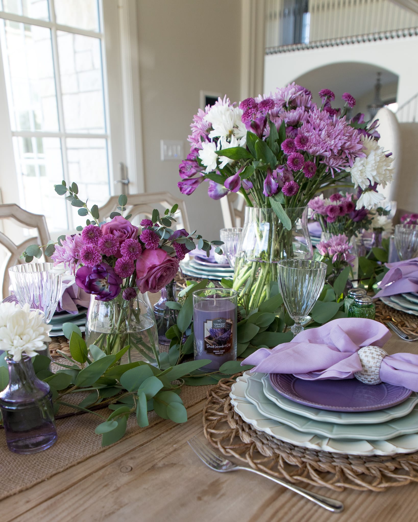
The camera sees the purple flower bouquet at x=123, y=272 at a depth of 0.929 meters.
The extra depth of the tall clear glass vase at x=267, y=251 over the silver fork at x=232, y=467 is 0.419 meters.
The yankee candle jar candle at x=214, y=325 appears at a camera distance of 0.997 meters.
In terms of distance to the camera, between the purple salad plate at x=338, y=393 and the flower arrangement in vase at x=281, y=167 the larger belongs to the flower arrangement in vase.
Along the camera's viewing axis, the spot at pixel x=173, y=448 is 0.837 meters out.
